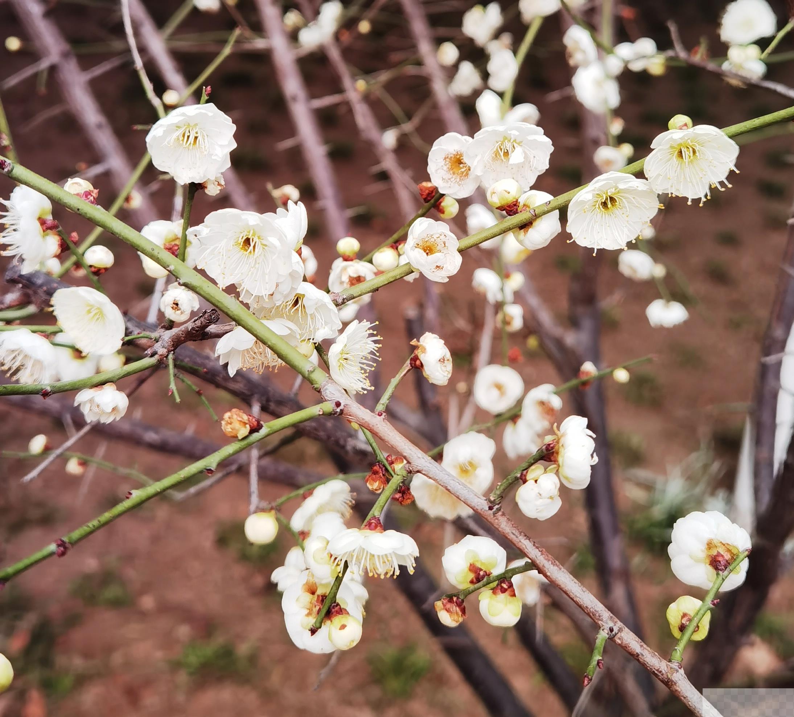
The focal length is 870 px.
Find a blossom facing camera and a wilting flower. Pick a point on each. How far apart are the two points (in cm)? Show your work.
Blossom facing camera: at (611, 211), depth ≈ 23.0 cm
Wilting flower: at (691, 161), depth ≈ 22.5 cm
Gap across the image ≈ 2.3 cm
Depth gap = 23.0 − 22.5 = 0.5 cm
Total distance = √(gap across the image² + depth gap²) = √(2.3² + 0.5²) = 2.4 cm
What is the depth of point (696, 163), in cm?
22.6
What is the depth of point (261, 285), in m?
0.207
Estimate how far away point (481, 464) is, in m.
0.268
